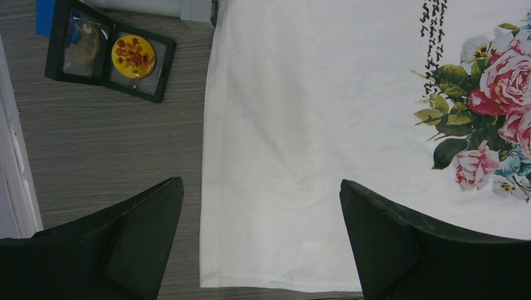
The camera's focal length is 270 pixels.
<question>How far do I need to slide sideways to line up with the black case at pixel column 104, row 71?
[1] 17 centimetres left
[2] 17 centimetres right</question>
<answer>[1] 17 centimetres left</answer>
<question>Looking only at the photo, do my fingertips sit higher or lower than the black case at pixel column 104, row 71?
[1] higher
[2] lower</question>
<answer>[2] lower</answer>
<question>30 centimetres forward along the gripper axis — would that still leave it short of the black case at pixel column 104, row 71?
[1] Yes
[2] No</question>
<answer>[2] No</answer>
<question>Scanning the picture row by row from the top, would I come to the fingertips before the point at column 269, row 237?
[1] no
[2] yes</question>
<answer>[2] yes</answer>
